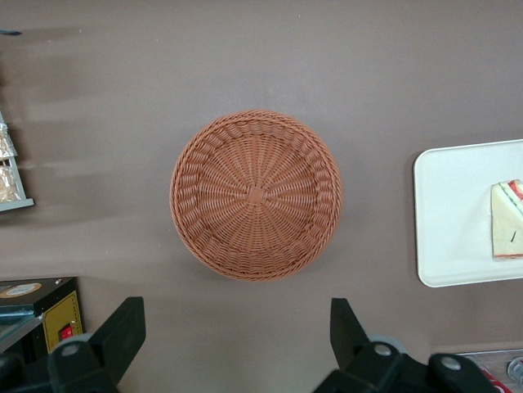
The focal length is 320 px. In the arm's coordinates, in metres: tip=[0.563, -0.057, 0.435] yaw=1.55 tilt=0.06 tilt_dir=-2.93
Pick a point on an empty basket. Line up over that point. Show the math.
Empty basket: pixel (255, 196)
Spot straight below the gripper: (258, 203)
Offset right in the image ≈ -0.006 m
Offset up in the image ≈ 0.014 m
Image right, in the arm's axes = (cos(yaw), sin(yaw)) = (cos(1.55), sin(1.55)) = (0.021, 1.000)
Image up, in the arm's axes = (-sin(yaw), cos(yaw)) = (-1.000, 0.021)
Move = offset right × image right + offset up × image up = -0.006 × (0.021, 1.000) + 0.014 × (-1.000, 0.021) = (-0.014, -0.006) m
Target = tip + move = (0.563, -0.057) + (-0.014, -0.006) = (0.549, -0.063) m
Distance to move = √((-0.014)² + (-0.006)²) = 0.015 m
Lined up before the move (within 0.02 m)? 0.015 < 0.02, so yes
